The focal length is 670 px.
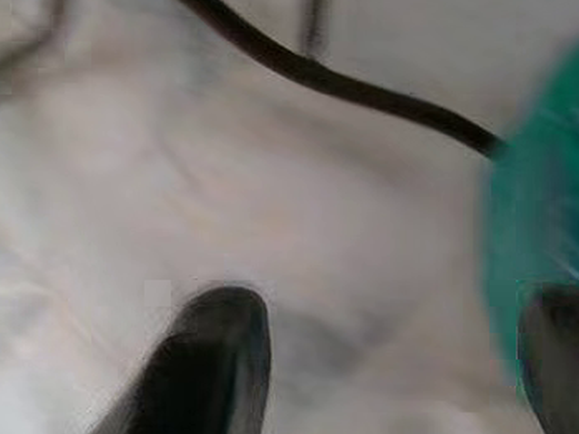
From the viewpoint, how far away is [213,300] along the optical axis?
0.09 metres

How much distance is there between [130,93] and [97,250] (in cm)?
19.2

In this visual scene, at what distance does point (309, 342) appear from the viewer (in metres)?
0.64

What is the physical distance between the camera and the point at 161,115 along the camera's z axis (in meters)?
0.77

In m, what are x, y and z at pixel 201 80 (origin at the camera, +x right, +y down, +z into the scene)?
(-0.098, -0.152, 0.772)

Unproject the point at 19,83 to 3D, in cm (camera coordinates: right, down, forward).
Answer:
(-32.1, -15.7, 81.7)

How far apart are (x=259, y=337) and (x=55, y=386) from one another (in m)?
0.64

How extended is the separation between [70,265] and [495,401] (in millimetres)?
452

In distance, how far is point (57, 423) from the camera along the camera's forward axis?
0.65m

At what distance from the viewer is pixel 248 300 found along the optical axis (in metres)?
0.09

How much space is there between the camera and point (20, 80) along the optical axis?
81.8cm

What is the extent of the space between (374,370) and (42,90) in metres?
0.51

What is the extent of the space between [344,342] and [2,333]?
14.20 inches

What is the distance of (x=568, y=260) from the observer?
0.35 meters

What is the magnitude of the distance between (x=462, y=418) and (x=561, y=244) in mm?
294

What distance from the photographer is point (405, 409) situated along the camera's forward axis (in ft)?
1.98

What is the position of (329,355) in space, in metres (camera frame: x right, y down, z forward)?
(0.038, 0.133, 0.630)

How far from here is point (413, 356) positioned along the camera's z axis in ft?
2.02
